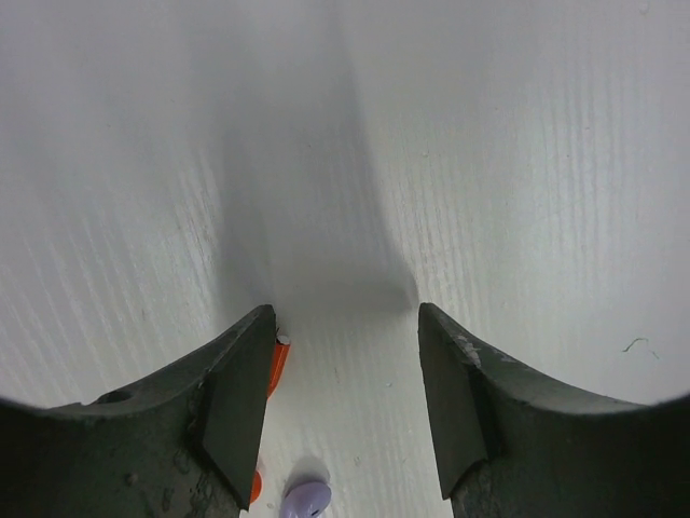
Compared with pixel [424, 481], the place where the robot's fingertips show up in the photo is higher.
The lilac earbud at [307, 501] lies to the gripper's left.
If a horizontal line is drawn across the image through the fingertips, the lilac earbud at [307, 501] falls below it.
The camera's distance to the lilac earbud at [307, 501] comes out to 16.7 cm.
